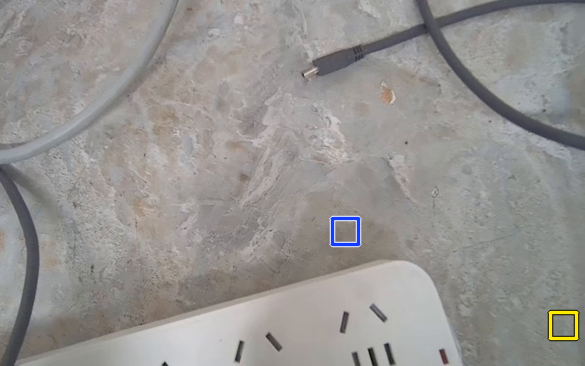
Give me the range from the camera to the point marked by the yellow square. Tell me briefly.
Somewhere near 170 millimetres.
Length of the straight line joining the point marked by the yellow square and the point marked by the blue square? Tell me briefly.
My estimate is 104 millimetres.
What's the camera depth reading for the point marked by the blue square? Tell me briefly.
Estimated at 178 millimetres.
